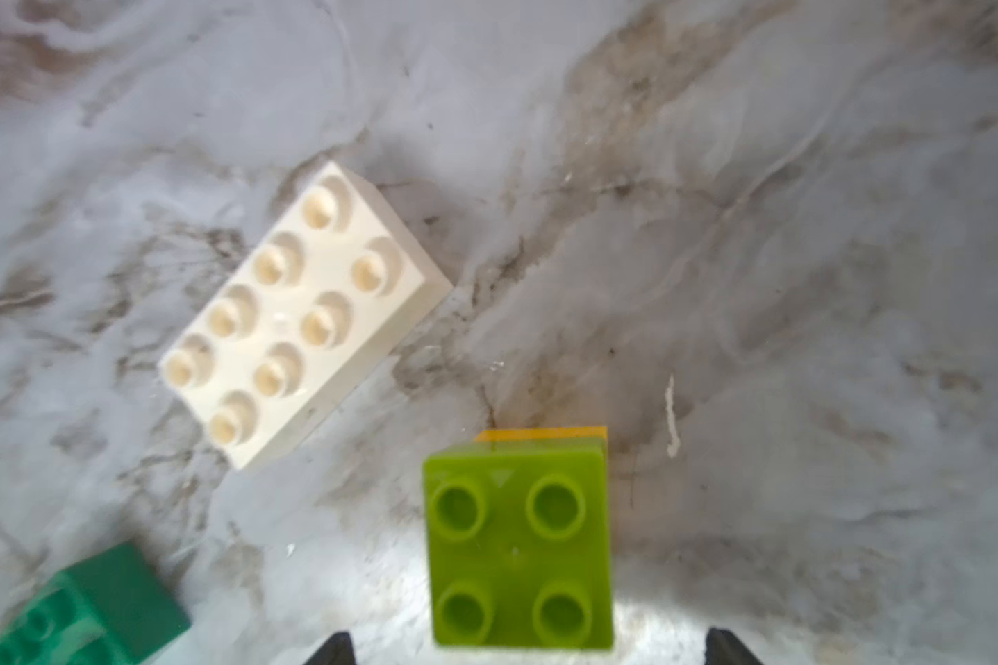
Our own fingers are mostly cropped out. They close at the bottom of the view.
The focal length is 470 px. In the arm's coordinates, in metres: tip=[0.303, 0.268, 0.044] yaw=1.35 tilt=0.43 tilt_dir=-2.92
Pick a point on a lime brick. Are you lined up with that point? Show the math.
Lime brick: at (517, 547)
Going straight down, the gripper lands at: (555, 591)
Offset right in the image ~ 0.000 m
Offset up in the image ~ 0.028 m
Image right, in the arm's axes = (cos(yaw), sin(yaw)) = (cos(1.35), sin(1.35)) = (0.219, 0.976)
Image up, in the arm's axes = (-sin(yaw), cos(yaw)) = (-0.976, 0.219)
Move = offset right * image right + offset up * image up = 0.000 * (0.219, 0.976) + 0.028 * (-0.976, 0.219) = (-0.027, 0.006) m
Target = tip + move = (0.303, 0.268) + (-0.027, 0.006) = (0.276, 0.274) m
Distance to move = sqrt((-0.027)**2 + 0.006**2) = 0.028 m
Lined up (within 0.02 m)? 0.028 >= 0.02, so no
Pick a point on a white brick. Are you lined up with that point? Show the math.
White brick: at (302, 315)
Going straight down, the gripper lands at: (555, 591)
Offset right in the image ~ -0.052 m
Offset up in the image ~ 0.065 m
Image right, in the arm's axes = (cos(yaw), sin(yaw)) = (cos(1.35), sin(1.35)) = (0.219, 0.976)
Image up, in the arm's axes = (-sin(yaw), cos(yaw)) = (-0.976, 0.219)
Move = offset right * image right + offset up * image up = -0.052 * (0.219, 0.976) + 0.065 * (-0.976, 0.219) = (-0.075, -0.037) m
Target = tip + move = (0.303, 0.268) + (-0.075, -0.037) = (0.228, 0.231) m
Distance to move = sqrt((-0.075)**2 + (-0.037)**2) = 0.084 m
Lined up (within 0.02 m)? 0.084 >= 0.02, so no
